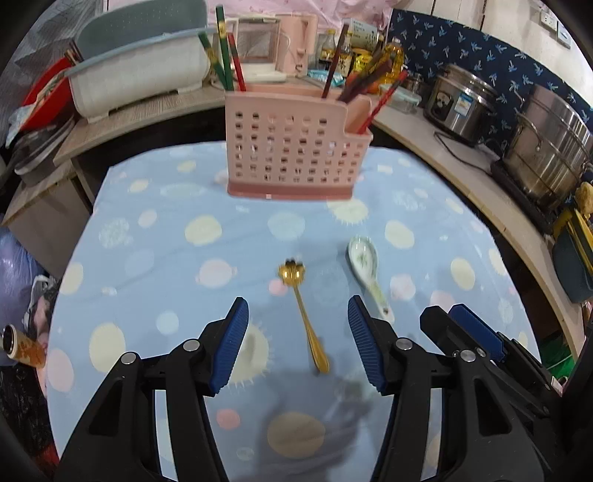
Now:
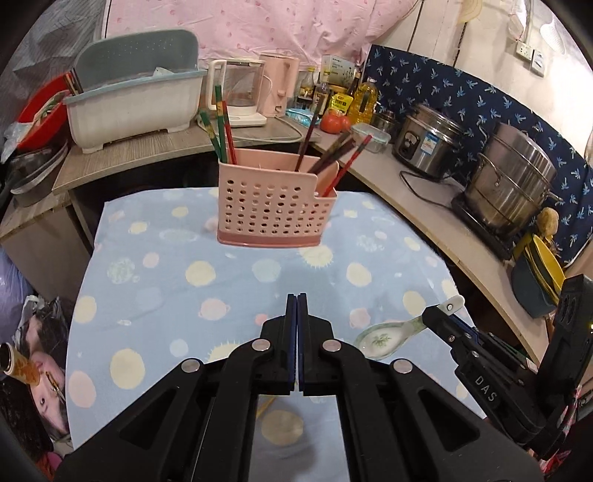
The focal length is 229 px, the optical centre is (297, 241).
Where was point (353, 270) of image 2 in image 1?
[392, 228]
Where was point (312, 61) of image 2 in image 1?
[332, 24]
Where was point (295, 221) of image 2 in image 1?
[321, 165]
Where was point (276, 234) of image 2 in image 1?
[298, 182]
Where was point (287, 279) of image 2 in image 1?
[310, 236]
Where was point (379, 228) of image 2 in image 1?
[419, 186]
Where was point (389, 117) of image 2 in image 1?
[418, 80]
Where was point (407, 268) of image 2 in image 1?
[452, 232]
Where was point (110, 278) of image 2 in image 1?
[101, 242]
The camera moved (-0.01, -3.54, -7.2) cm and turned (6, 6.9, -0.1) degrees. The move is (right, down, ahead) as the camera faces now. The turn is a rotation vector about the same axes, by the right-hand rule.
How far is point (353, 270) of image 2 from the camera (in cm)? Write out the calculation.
Match in image 1: (392, 228)
Lens distortion: too large to triangulate
Depth ≈ 39.3 cm
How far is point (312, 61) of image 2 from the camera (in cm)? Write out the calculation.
Match in image 1: (332, 24)
Lens distortion: too large to triangulate
Depth ≈ 86.4 cm
